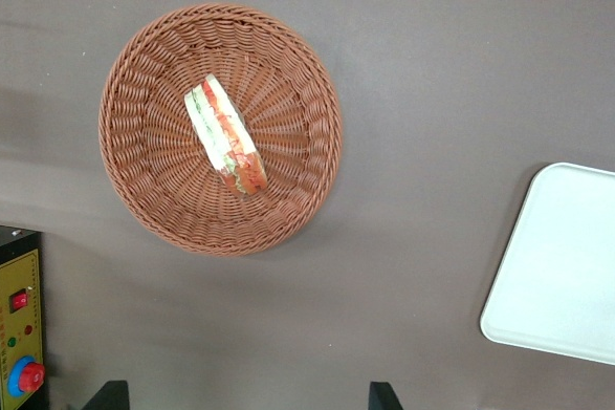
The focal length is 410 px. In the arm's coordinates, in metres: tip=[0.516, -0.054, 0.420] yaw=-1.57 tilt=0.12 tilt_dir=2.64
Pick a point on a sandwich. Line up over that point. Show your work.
Sandwich: pixel (225, 135)
Spot straight below the gripper: (288, 219)
Offset right in the image: about -0.064 m
Offset up in the image: about 0.103 m
Image right, in the arm's axes = (cos(yaw), sin(yaw)) = (cos(-1.57), sin(-1.57)) = (0.001, -1.000)
Image up, in the arm's axes = (-sin(yaw), cos(yaw)) = (1.000, 0.001)
Move = offset right * image right + offset up * image up = -0.064 * (0.001, -1.000) + 0.103 * (1.000, 0.001) = (0.103, 0.064) m
Target = tip + move = (0.516, -0.054) + (0.103, 0.064) = (0.619, 0.010) m
Distance to move = sqrt(0.103^2 + 0.064^2) = 0.121 m
Lined up before moving (within 0.02 m)? 0.121 >= 0.02, so no
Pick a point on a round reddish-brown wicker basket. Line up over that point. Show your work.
Round reddish-brown wicker basket: pixel (145, 200)
Spot straight below the gripper: (288, 219)
Offset right in the image: about -0.187 m
Offset up in the image: about 0.024 m
Image right, in the arm's axes = (cos(yaw), sin(yaw)) = (cos(-1.57), sin(-1.57)) = (0.001, -1.000)
Image up, in the arm's axes = (-sin(yaw), cos(yaw)) = (1.000, 0.001)
Move = offset right * image right + offset up * image up = -0.187 * (0.001, -1.000) + 0.024 * (1.000, 0.001) = (0.024, 0.187) m
Target = tip + move = (0.516, -0.054) + (0.024, 0.187) = (0.540, 0.133) m
Distance to move = sqrt(0.024^2 + 0.187^2) = 0.189 m
Lined up before moving (within 0.02 m)? 0.189 >= 0.02, so no
